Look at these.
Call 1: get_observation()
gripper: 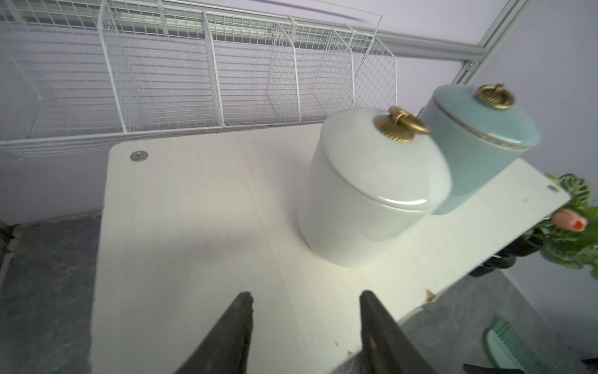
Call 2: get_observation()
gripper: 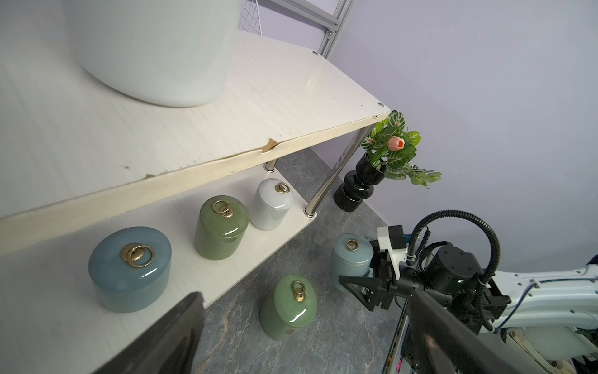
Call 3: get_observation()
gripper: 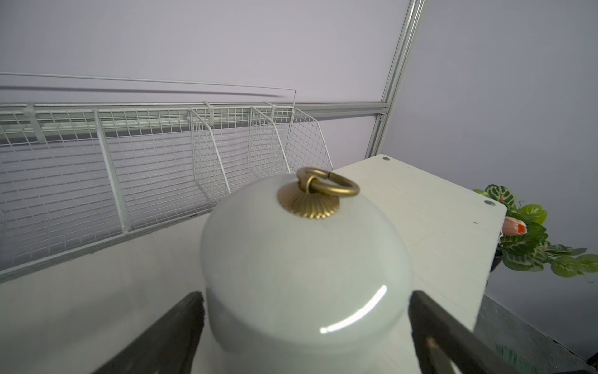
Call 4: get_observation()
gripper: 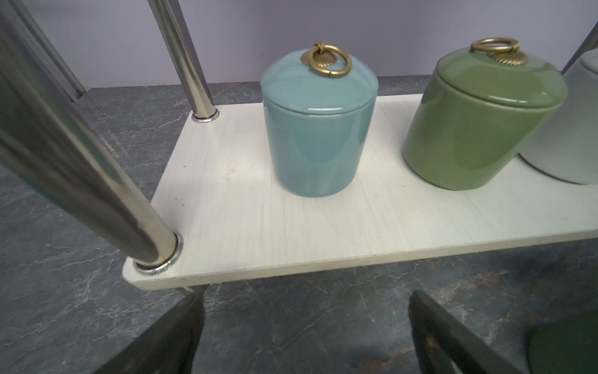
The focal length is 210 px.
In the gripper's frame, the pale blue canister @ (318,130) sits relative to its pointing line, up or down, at 6 cm up.
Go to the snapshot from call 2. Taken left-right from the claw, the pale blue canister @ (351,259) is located 9 cm right.
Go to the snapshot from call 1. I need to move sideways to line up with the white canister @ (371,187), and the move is 3 cm right.
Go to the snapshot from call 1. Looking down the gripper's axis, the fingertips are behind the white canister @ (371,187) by 2 cm.
